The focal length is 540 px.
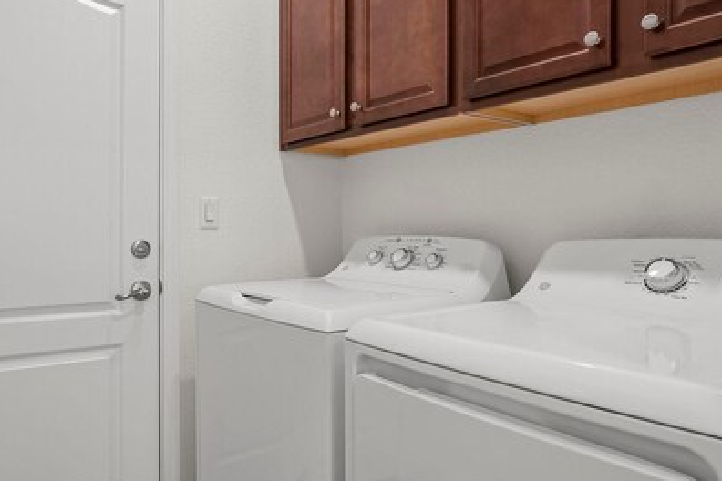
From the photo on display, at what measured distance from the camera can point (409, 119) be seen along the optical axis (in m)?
1.58

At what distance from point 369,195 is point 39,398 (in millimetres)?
1370

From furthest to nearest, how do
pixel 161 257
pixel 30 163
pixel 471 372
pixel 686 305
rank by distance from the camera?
pixel 161 257, pixel 30 163, pixel 686 305, pixel 471 372

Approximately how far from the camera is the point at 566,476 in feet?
2.58

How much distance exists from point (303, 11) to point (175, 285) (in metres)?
1.08

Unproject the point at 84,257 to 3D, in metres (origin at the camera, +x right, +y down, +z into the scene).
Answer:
(-0.90, 0.06, 1.64)

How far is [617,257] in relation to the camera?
53.4 inches

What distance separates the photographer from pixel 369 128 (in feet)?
5.60

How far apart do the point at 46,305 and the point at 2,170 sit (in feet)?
1.43

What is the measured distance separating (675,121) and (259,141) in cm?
130

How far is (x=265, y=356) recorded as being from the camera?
1338 millimetres

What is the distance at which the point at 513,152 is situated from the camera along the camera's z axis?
5.58ft

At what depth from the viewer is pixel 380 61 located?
5.34 feet

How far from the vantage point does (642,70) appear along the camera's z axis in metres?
1.14

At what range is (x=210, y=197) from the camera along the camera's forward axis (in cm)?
193

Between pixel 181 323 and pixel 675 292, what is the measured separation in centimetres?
144

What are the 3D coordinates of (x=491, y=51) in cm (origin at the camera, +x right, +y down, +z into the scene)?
(30, -45, 134)

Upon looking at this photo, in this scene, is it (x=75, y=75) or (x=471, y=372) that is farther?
(x=75, y=75)

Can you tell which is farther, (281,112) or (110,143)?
(281,112)

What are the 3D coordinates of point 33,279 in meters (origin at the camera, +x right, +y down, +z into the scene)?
(-1.02, 0.12, 1.54)

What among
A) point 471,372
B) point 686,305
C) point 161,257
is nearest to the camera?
point 471,372

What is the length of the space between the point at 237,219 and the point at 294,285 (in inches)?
16.7

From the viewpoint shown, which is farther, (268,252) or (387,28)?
(268,252)
